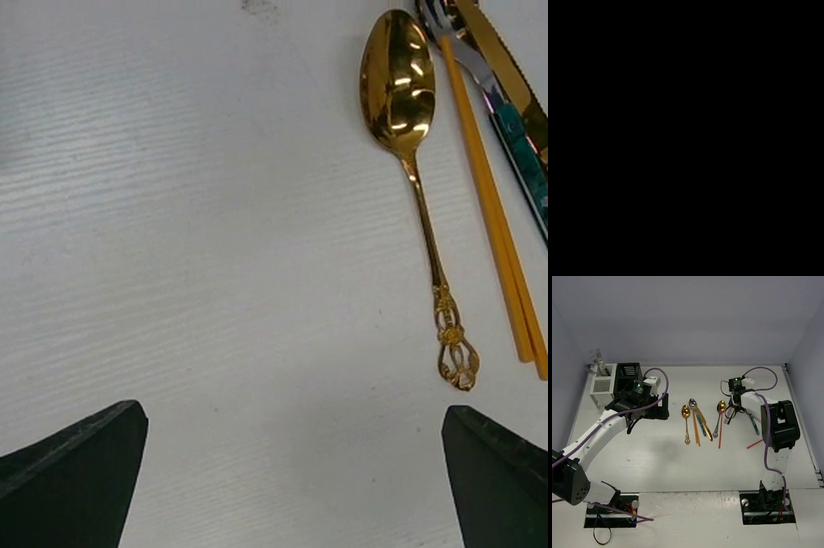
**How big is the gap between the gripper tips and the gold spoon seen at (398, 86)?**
19.6 cm.

